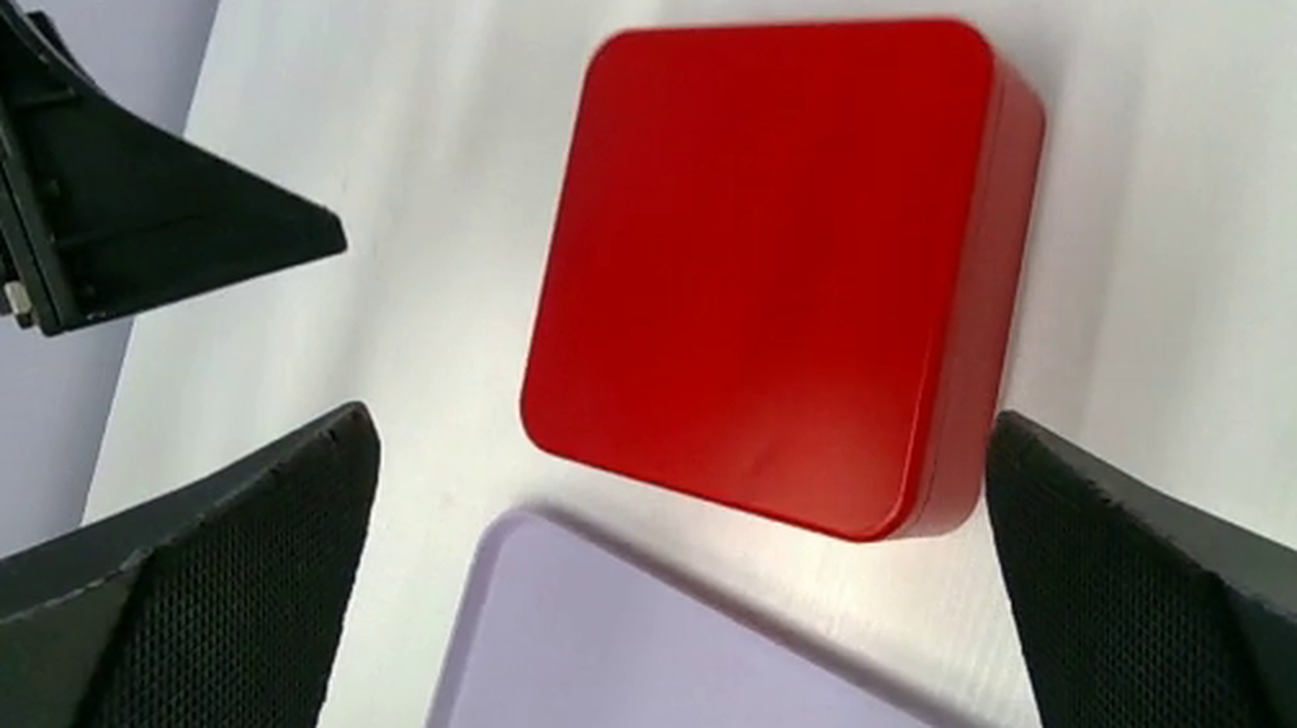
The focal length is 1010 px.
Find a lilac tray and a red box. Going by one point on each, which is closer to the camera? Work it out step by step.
Lilac tray: at (616, 726), depth ≈ 45.4 cm
Red box: at (786, 253), depth ≈ 37.0 cm
Compare the depths: 37.0 < 45.4
Closer: red box
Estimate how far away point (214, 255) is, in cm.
29.9
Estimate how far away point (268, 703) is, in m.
0.114
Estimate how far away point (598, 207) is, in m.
0.426
